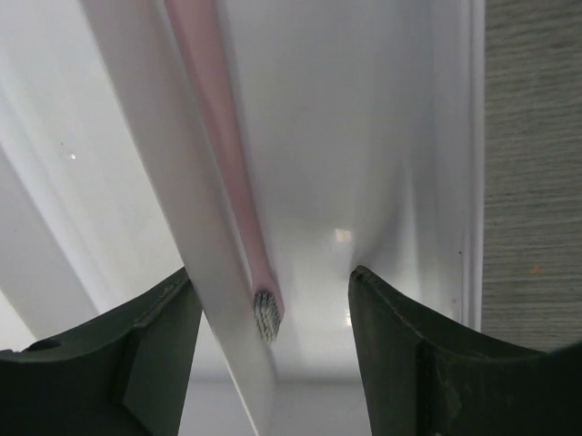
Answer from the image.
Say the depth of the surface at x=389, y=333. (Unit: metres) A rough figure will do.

I'd say 0.09 metres.

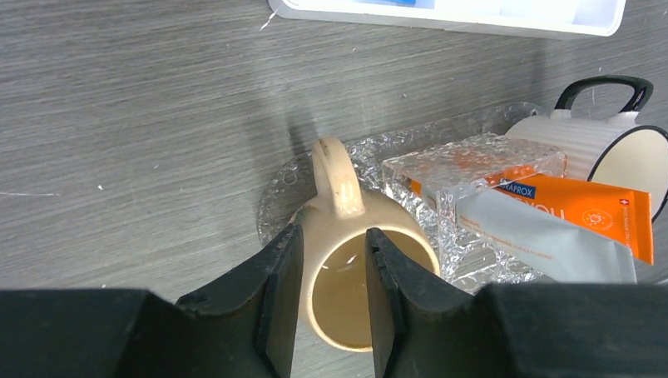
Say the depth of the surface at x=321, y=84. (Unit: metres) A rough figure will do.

I'd say 0.26 metres.

